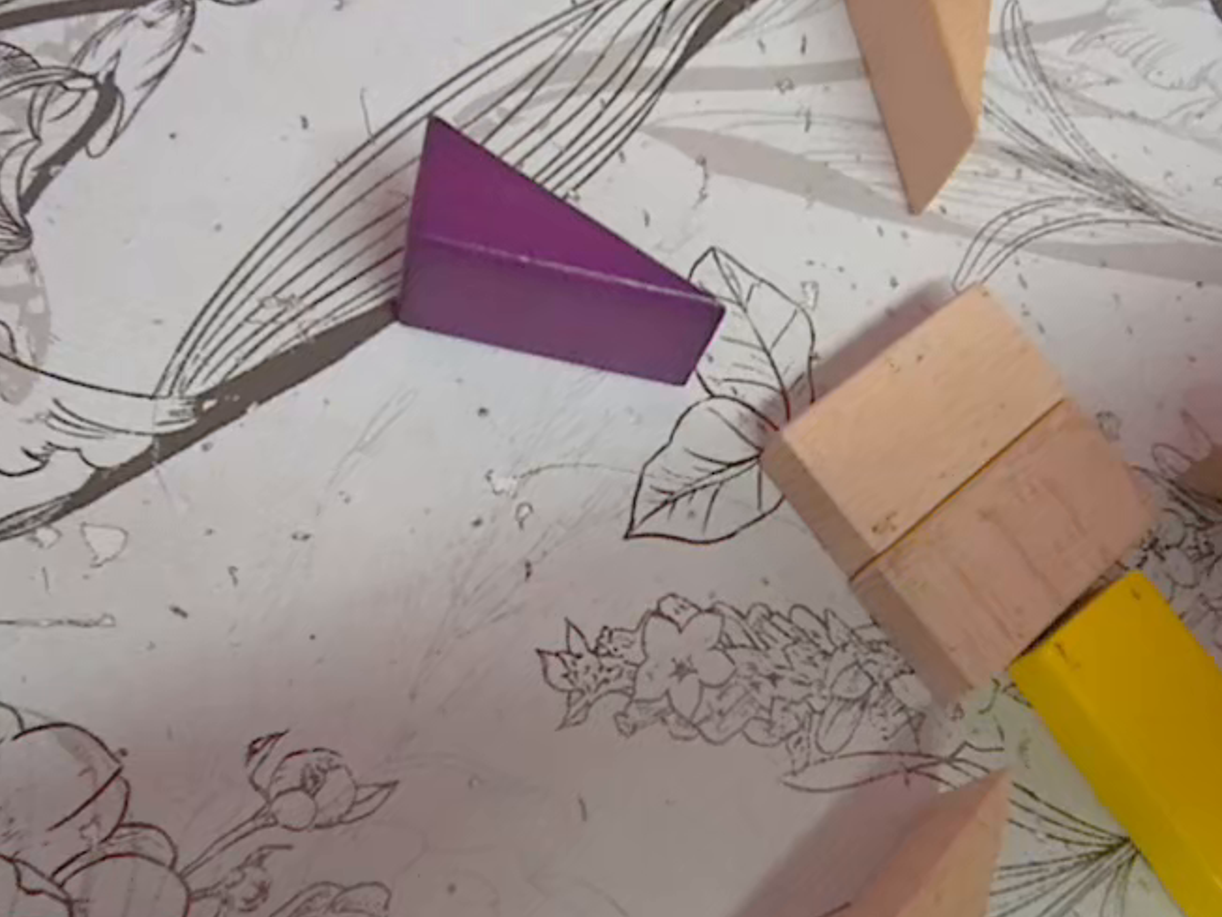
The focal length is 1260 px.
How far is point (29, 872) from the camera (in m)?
0.20
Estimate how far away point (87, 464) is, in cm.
22.4
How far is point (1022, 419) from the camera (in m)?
0.26
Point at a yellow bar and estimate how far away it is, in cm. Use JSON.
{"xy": [1215, 801], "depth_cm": 23.5}
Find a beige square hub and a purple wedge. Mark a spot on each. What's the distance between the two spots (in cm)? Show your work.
Beige square hub: pixel (958, 481), depth ≈ 24.7 cm
Purple wedge: pixel (540, 263), depth ≈ 22.4 cm
Gap across the image ≈ 8.8 cm
Depth gap = 24.7 - 22.4 = 2.3 cm
Straight-line distance = √(gap across the image² + depth gap²) = √(8.8² + 2.3²) = 9.1 cm
